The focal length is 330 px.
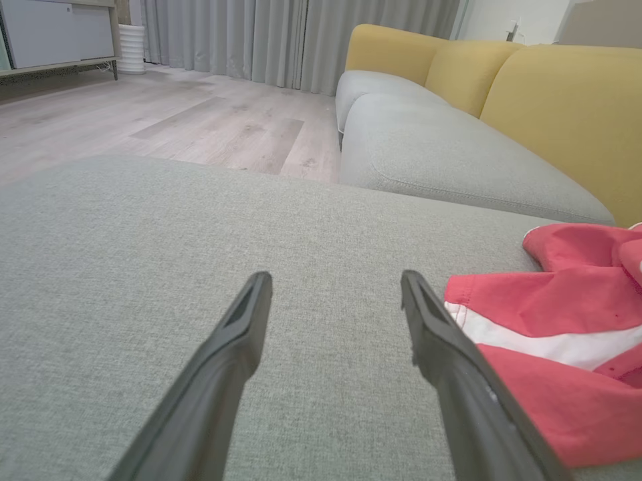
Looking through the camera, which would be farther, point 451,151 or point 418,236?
point 451,151

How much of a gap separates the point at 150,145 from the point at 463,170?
135.8cm

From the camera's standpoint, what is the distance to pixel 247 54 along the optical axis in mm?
3364

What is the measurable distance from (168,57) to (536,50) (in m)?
3.437

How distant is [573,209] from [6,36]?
96.38 inches

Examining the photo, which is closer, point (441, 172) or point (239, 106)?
point (441, 172)

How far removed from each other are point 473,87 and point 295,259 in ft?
5.677

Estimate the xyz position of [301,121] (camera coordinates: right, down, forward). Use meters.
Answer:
(-0.128, -0.811, 2.274)

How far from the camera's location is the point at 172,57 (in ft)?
11.239

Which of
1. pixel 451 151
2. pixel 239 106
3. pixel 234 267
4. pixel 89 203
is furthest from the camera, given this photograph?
pixel 239 106

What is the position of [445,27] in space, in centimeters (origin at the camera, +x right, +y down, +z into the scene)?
(120.3, -206.9, 315.4)

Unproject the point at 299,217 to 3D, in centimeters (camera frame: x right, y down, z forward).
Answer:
(-2.1, -2.3, 33.0)

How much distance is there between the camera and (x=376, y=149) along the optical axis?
0.744 metres

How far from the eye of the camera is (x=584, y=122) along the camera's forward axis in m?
0.863

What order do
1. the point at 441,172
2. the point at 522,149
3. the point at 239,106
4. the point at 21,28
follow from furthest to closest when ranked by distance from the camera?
the point at 239,106 > the point at 21,28 > the point at 522,149 > the point at 441,172

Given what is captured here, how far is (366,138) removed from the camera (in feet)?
2.814

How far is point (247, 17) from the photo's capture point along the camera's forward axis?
3.208 meters

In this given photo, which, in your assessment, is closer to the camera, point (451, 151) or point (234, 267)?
point (234, 267)

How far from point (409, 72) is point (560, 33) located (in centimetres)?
119.9

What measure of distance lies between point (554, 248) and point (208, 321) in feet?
0.922

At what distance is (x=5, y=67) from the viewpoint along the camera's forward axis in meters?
1.624

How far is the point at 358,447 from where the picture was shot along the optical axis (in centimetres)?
15.5

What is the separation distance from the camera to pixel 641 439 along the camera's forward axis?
14.7 cm
